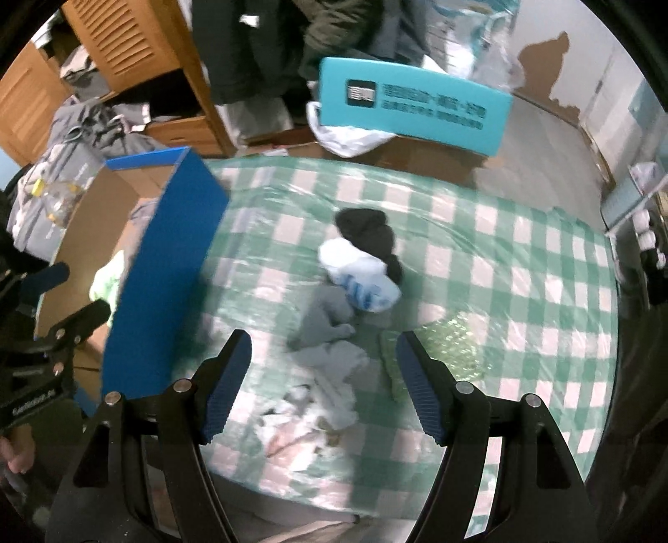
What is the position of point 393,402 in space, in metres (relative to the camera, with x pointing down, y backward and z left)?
(0.136, -0.235, -0.072)

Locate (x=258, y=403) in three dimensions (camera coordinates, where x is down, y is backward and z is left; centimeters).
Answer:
(14.0, -23.9, 6.8)

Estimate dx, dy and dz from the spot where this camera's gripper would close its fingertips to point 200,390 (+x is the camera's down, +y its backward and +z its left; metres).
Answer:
(0.003, 0.058, 0.041)

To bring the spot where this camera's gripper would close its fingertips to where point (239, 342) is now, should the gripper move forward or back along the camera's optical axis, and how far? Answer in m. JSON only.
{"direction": "back", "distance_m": 0.026}

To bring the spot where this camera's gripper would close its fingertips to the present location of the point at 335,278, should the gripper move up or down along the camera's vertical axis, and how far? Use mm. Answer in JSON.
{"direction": "up", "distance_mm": 28}

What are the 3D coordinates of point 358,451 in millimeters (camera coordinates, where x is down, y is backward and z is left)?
(184, -212, -35)

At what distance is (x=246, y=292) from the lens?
0.28 metres

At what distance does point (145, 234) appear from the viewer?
19.6 cm

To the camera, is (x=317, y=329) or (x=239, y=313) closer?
(x=317, y=329)

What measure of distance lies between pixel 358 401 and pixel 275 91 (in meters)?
0.58

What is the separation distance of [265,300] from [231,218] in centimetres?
12.1

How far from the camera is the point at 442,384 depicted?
74 millimetres

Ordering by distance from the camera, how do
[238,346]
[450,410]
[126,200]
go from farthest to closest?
[126,200] → [238,346] → [450,410]

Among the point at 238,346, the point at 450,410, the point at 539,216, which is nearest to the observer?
the point at 450,410

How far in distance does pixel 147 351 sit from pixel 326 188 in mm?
285

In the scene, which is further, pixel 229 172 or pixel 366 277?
pixel 229 172

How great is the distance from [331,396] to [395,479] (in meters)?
0.12

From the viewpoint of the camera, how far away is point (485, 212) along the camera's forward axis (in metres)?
0.28

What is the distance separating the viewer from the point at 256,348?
0.26 meters

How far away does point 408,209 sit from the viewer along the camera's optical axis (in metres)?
0.30

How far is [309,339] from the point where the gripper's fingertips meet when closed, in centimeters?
10.9

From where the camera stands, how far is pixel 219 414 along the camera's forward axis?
0.07m

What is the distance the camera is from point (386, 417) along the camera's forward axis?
228 mm

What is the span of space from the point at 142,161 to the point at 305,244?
0.836 feet

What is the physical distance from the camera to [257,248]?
0.957ft

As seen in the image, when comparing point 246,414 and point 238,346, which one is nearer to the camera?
point 238,346

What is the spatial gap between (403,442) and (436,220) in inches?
10.09
